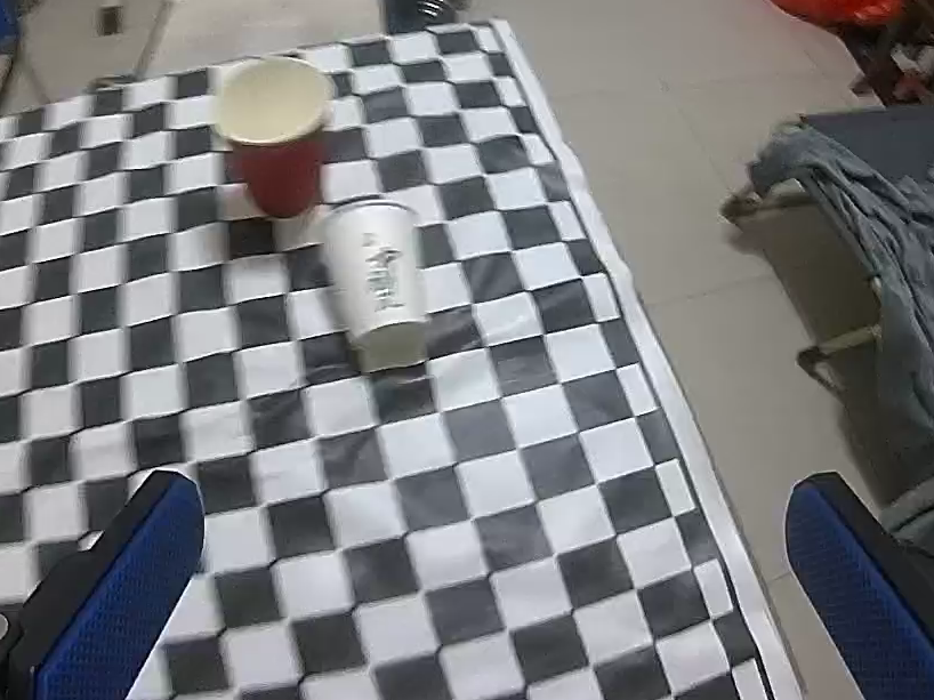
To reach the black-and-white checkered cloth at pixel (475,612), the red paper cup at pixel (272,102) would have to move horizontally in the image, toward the right.
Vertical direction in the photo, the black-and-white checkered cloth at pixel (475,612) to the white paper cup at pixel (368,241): up.
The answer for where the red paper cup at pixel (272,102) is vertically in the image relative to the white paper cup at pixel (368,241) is up.
